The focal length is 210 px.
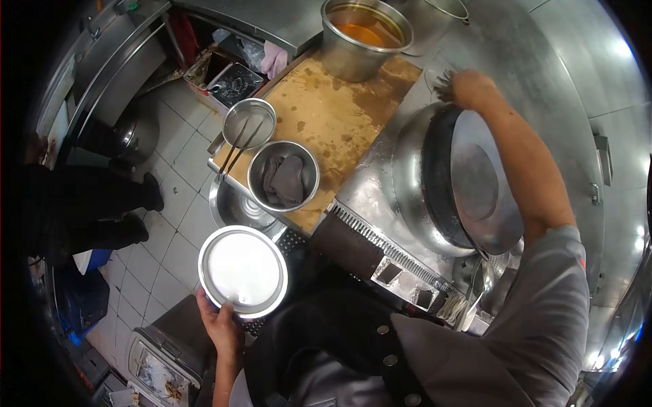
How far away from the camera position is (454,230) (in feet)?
1.777

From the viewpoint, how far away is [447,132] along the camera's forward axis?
1.701ft

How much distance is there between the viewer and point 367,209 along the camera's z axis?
589mm

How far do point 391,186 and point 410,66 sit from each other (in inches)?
16.59

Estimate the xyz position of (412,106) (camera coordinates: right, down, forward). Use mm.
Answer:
(239, -332, 661)

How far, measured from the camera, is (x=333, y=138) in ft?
1.692

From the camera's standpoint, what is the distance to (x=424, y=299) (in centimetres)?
55.9

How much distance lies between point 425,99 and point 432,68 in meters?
0.180

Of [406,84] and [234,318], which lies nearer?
[234,318]

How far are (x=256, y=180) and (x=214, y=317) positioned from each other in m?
0.297

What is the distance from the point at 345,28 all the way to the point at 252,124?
384 mm

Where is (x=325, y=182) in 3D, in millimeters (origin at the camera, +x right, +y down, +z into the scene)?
(-47, -42, 501)

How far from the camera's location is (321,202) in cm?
49.9

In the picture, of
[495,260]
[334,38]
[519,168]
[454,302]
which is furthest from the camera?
[495,260]

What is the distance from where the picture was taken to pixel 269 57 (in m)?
0.531

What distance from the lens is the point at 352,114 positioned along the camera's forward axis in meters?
0.537

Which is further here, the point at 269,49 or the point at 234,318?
the point at 269,49

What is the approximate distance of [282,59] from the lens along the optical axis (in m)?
0.530

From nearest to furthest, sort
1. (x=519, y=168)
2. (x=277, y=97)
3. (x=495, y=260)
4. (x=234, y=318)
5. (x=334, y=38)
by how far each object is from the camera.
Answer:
(x=519, y=168) → (x=234, y=318) → (x=334, y=38) → (x=277, y=97) → (x=495, y=260)

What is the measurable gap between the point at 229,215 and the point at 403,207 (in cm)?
63.3

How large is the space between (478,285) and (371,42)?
0.934m

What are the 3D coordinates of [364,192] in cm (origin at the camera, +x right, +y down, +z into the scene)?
(5.5, -2.0, 58.8)
